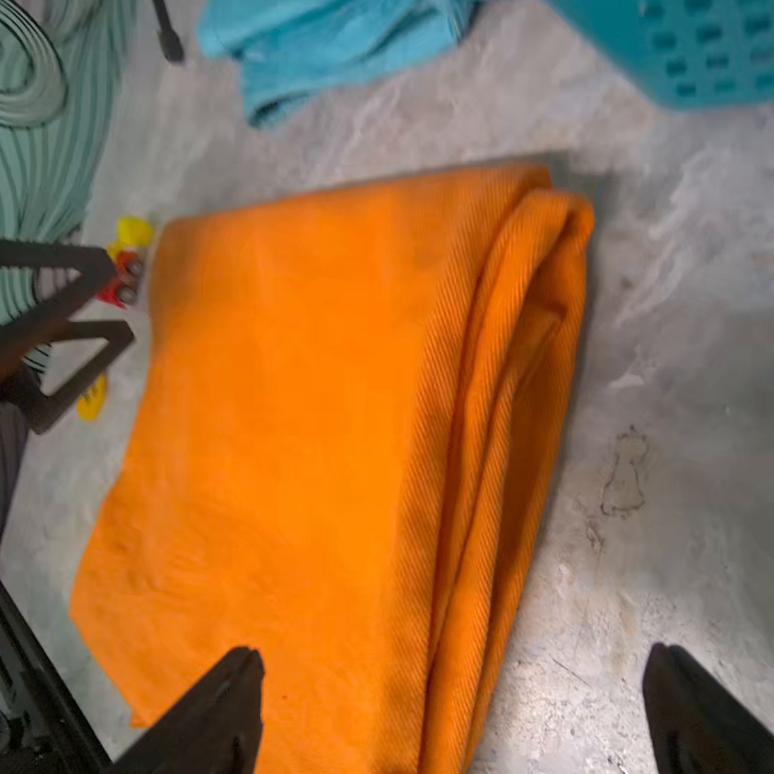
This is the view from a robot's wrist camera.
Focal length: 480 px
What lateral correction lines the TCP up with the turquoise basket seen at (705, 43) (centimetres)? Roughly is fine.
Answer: right 7 cm
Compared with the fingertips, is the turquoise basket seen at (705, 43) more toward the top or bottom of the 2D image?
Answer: top
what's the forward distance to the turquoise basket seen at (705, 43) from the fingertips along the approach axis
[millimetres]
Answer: 91 mm
